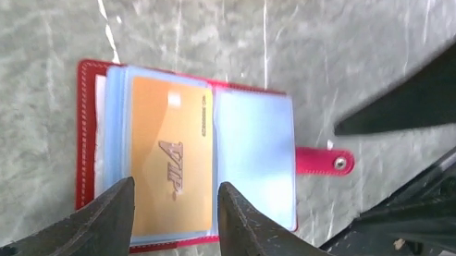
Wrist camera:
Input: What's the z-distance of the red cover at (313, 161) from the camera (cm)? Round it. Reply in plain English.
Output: From the lens, the red cover at (313, 161) is about 28 centimeters away.
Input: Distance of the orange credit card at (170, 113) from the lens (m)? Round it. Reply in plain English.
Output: The orange credit card at (170, 113) appears at a camera distance of 0.21 meters.
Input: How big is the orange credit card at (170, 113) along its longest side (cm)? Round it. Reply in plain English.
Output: End to end, the orange credit card at (170, 113) spans about 9 centimeters.
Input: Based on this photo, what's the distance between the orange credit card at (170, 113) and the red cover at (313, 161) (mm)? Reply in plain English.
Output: The distance from the orange credit card at (170, 113) to the red cover at (313, 161) is 131 millimeters.
